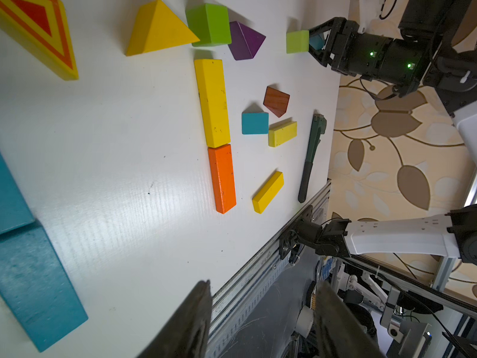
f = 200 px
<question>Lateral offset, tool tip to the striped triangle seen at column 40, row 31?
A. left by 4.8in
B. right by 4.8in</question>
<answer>A. left by 4.8in</answer>
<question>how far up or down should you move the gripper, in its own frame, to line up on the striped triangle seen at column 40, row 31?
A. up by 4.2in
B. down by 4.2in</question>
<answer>A. up by 4.2in</answer>
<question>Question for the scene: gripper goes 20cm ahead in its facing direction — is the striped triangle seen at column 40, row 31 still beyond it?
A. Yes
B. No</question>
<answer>B. No</answer>
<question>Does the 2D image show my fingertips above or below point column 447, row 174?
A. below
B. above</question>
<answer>A. below</answer>
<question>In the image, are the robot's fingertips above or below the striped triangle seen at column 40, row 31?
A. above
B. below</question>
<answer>B. below</answer>
